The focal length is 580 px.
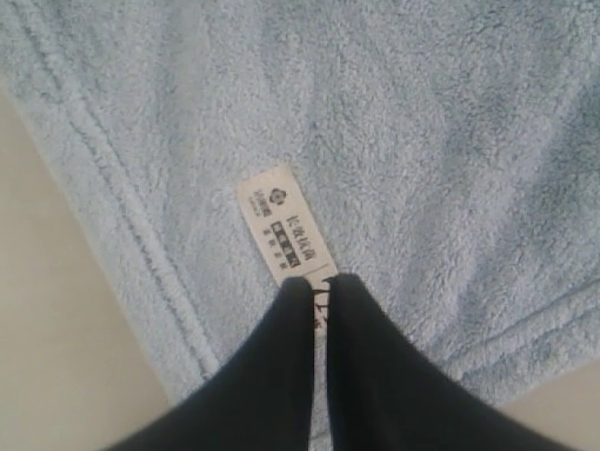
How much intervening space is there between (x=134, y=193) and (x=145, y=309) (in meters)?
0.039

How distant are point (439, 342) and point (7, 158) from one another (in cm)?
15.6

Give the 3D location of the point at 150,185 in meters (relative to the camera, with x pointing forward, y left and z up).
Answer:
(0.193, 0.049, 0.013)

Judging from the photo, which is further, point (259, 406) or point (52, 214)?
point (52, 214)

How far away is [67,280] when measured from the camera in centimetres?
20.1

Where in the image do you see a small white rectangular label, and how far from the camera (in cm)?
[277,218], 19.2 cm

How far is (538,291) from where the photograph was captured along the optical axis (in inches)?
7.51

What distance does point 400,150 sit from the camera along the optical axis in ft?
0.609

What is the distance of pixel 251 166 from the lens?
0.190 m

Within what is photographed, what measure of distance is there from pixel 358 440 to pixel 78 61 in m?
0.162

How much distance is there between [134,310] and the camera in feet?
0.659

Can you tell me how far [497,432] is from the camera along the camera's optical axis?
0.206ft

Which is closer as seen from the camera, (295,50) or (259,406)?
(259,406)

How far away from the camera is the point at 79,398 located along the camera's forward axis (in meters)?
0.209

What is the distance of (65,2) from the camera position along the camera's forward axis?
0.183m

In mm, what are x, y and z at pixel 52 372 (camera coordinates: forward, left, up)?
(208, 85, -50)

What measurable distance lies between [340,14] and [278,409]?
143 millimetres
